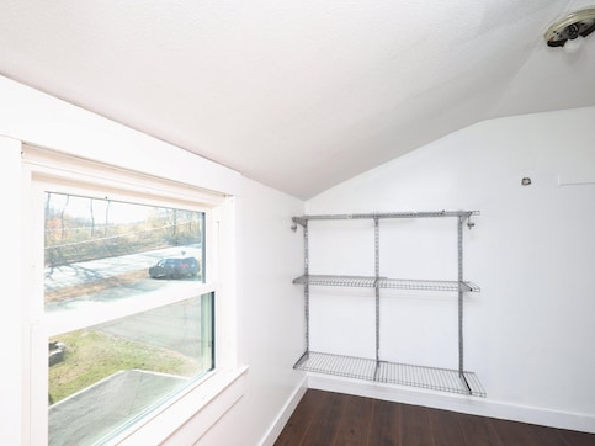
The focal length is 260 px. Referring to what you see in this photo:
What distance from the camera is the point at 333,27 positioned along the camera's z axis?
0.69m

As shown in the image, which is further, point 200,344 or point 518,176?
point 518,176

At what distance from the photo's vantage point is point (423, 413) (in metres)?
1.95

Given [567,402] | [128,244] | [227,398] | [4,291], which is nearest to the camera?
[4,291]

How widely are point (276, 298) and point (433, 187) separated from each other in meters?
1.53

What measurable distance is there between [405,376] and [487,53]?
213 cm

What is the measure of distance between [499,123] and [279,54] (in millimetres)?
2049

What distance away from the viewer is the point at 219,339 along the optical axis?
1.42 meters

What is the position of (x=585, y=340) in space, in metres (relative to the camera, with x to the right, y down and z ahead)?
(2.04, 0.83, 1.69)

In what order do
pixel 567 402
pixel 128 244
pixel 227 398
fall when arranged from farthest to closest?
1. pixel 567 402
2. pixel 227 398
3. pixel 128 244

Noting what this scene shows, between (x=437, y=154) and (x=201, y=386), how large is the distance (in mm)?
2260

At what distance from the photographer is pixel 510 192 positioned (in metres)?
1.91

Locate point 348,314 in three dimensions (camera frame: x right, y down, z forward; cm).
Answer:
(47, 83, 228)

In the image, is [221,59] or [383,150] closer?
[221,59]

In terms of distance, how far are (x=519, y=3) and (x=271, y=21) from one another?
81 centimetres

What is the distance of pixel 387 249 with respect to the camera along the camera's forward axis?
220 cm

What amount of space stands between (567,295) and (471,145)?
50.5 inches

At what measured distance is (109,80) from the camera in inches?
26.9

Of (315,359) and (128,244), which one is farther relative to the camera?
(315,359)

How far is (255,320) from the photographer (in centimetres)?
163

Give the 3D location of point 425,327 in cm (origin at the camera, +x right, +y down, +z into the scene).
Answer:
(106, 86, 205)

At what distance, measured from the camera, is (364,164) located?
81.8 inches

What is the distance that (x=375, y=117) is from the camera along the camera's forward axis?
4.40 ft
